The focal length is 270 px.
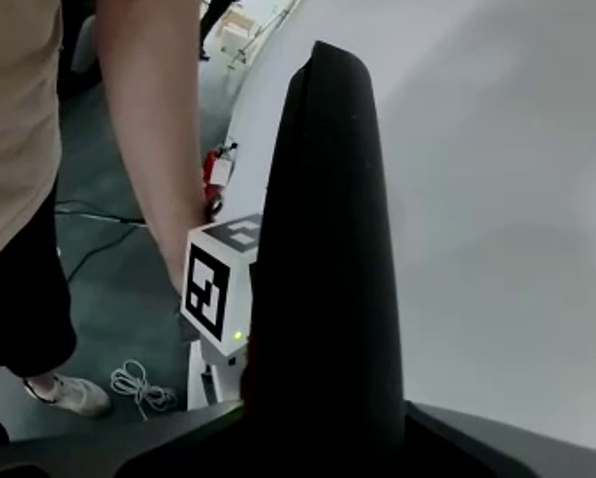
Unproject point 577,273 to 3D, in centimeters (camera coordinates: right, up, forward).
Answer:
(18.7, -1.7, 12.3)

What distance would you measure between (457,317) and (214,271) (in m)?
0.193

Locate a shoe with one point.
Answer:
(73,392)

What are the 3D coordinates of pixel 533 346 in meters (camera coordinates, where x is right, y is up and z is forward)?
(0.162, -0.070, 0.133)

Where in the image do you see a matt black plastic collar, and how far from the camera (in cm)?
(328, 268), 9.2 cm

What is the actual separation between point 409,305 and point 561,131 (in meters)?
0.210

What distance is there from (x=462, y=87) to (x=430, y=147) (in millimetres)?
88

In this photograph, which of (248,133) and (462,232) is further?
(248,133)

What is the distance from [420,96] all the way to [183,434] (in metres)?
0.417

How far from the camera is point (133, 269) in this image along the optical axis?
3.618 ft

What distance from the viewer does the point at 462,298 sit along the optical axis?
0.196 metres

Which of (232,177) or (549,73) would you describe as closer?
(549,73)

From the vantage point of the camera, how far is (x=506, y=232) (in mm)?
179

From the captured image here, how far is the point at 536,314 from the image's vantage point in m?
0.139

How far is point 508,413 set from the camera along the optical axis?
0.422 ft

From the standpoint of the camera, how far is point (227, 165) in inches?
54.97

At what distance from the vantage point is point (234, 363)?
198mm

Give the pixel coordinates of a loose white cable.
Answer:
[138,390]

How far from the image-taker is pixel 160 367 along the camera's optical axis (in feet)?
2.924

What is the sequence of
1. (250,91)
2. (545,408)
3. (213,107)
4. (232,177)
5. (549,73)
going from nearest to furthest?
1. (545,408)
2. (549,73)
3. (232,177)
4. (250,91)
5. (213,107)
